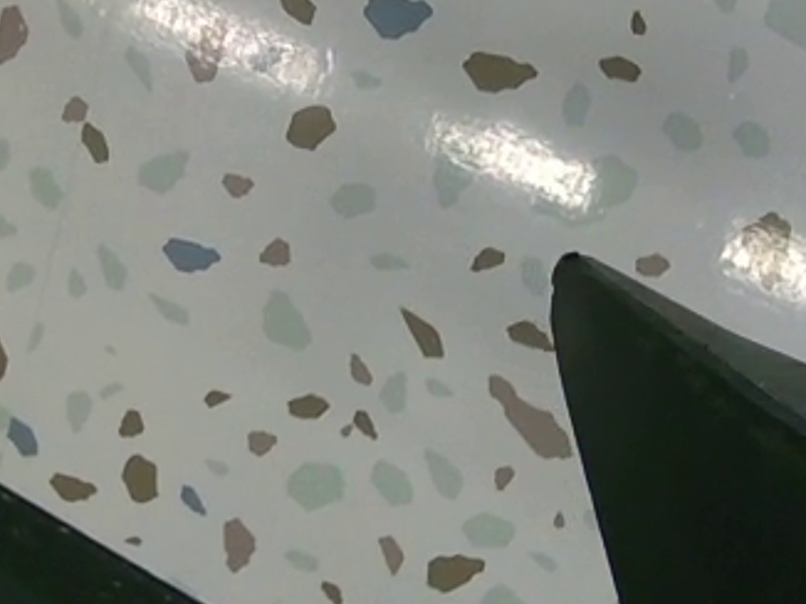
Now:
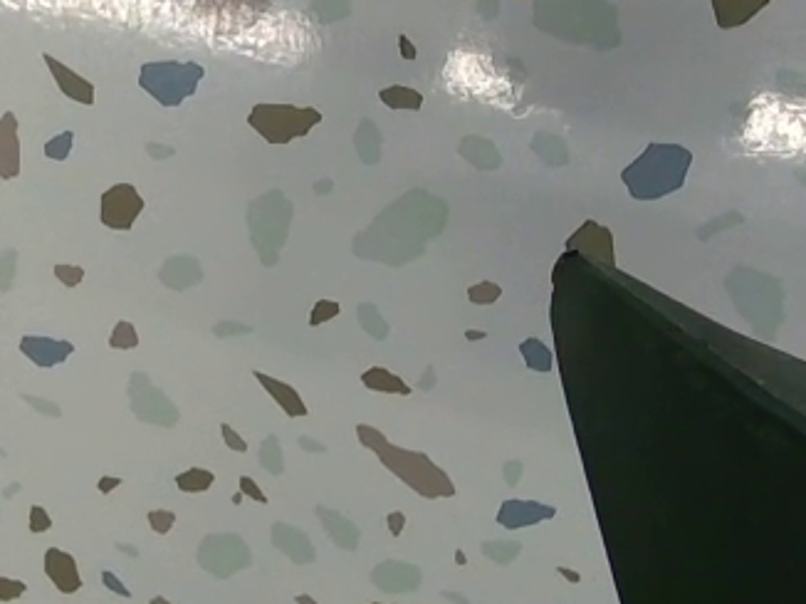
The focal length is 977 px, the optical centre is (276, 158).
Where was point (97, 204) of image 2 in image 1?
[287, 121]
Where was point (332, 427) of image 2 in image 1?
[465, 373]
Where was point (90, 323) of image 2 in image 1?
[245, 235]
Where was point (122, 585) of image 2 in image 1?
[200, 502]
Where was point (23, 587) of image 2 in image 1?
[93, 491]
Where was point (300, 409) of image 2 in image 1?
[437, 352]
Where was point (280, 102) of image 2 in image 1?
[500, 54]
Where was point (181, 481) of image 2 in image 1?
[294, 406]
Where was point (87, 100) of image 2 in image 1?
[306, 20]
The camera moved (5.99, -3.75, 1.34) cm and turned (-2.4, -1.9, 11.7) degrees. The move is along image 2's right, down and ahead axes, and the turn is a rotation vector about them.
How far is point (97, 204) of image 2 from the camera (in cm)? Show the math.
Match in image 1: (287, 121)
Lens distortion: small
With the camera's turn undone = (287, 121) rotated by (2.4, 1.9, -11.7) degrees = (307, 75)
Shift in x = 307 - 97 = 210 px
Pixels from centre = 307 - 276 = 31 px
Depth = (focal length * move right - pixels from centre * move ahead) / shift = (977 * 5.99 - 31 * 1.34) / 210 = (5852.23 - 41.54) / 210 = 5810.69 / 210 = 27.7 cm
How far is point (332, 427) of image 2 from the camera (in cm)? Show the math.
Match in image 1: (465, 373)
Lens distortion: small
With the camera's turn undone = (465, 373) rotated by (2.4, 1.9, -11.7) degrees = (533, 286)
Shift in x = 533 - 332 = 201 px
Pixels from centre = 533 - 276 = 257 px
Depth = (focal length * move right - pixels from centre * move ahead) / shift = (977 * 5.99 - 257 * 1.34) / 201 = (5852.23 - 344.38) / 201 = 5507.85 / 201 = 27.4 cm
